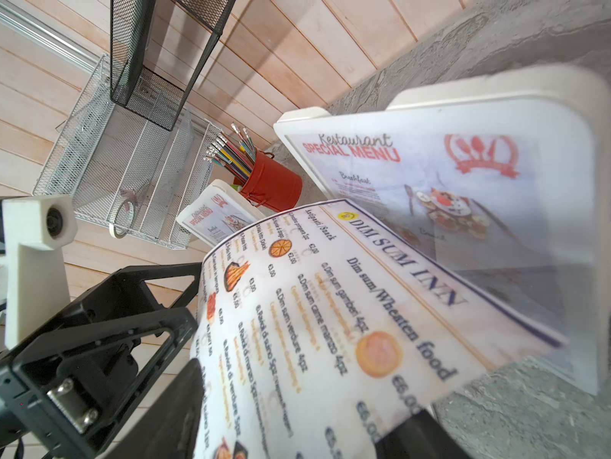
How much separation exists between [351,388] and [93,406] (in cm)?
14.6

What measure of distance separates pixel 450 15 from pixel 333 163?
1.213 ft

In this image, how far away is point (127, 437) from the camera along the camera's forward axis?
59 mm

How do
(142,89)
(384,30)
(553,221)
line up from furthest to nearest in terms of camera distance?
1. (142,89)
2. (384,30)
3. (553,221)

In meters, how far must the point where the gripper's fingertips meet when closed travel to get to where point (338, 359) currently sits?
0.019

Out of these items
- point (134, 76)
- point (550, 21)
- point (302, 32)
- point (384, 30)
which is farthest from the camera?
point (134, 76)

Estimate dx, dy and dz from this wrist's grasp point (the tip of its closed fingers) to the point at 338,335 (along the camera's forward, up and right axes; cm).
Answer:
(0.8, 1.0, 1.9)

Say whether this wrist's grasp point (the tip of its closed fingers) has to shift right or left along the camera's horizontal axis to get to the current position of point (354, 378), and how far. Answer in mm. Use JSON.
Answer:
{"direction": "right", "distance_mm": 23}

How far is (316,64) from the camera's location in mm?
522

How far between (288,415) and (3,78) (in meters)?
0.880

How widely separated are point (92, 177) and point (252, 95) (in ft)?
1.403

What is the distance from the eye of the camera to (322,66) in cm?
52.4

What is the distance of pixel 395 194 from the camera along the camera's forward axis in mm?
147

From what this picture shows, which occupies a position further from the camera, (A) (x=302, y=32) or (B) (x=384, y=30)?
(A) (x=302, y=32)

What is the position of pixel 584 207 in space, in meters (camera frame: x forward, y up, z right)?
(0.079, 0.006, 0.079)

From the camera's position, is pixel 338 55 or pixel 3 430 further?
pixel 338 55

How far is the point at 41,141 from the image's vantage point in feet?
1.810

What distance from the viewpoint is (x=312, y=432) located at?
8.4 centimetres

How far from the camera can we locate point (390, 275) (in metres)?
0.118

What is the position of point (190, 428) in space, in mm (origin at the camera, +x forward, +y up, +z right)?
(80, -59, -37)

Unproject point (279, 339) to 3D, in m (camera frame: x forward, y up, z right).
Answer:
(0.114, -0.045, -0.012)

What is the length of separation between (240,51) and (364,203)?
0.517 metres

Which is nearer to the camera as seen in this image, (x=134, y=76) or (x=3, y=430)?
(x=3, y=430)

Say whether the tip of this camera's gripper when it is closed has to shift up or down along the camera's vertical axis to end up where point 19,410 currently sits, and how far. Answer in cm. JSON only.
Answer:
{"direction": "down", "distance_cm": 4.2}

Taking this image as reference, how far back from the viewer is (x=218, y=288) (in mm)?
162

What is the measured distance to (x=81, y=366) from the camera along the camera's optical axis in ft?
0.434

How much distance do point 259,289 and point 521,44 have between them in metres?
0.364
